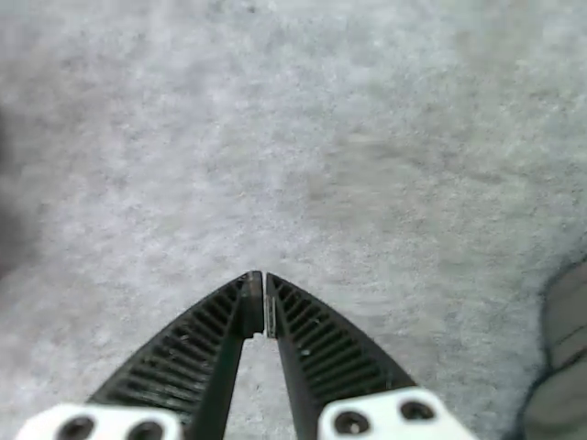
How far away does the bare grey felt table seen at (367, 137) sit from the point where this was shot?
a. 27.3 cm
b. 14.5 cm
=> b. 14.5 cm
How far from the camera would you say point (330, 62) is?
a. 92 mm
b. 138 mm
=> b. 138 mm
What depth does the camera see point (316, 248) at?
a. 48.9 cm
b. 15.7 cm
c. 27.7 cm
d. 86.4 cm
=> b. 15.7 cm
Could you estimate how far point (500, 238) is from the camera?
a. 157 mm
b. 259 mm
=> a. 157 mm
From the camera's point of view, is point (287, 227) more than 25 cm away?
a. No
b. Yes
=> a. No
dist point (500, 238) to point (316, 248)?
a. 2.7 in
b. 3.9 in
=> a. 2.7 in
